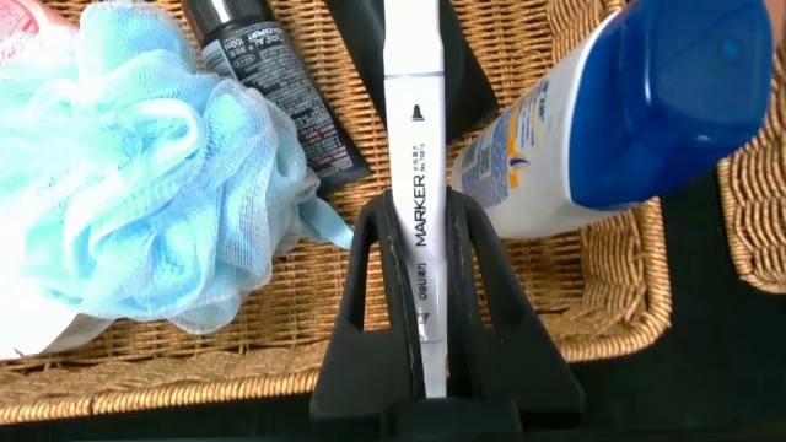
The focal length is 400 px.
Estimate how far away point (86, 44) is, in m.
0.146
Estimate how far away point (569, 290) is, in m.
0.244
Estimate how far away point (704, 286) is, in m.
0.252
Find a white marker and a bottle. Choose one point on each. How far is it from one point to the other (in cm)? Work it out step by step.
White marker: at (413, 38), depth: about 9.6 cm
Bottle: at (645, 108), depth: about 8.7 cm
Offset across the image: about 5.5 cm
Depth offset = 9.6 - 8.7 = 0.9 cm
Straight-line distance = sqrt(offset across the image^2 + depth offset^2) = sqrt(5.5^2 + 0.9^2) = 5.6 cm
